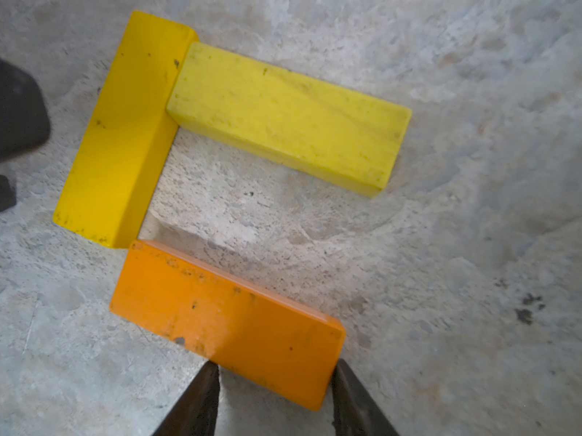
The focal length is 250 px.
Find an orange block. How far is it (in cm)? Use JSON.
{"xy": [227, 320], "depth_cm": 8.5}
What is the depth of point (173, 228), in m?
0.112
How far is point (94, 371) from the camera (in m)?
0.113
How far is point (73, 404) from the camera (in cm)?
11.3
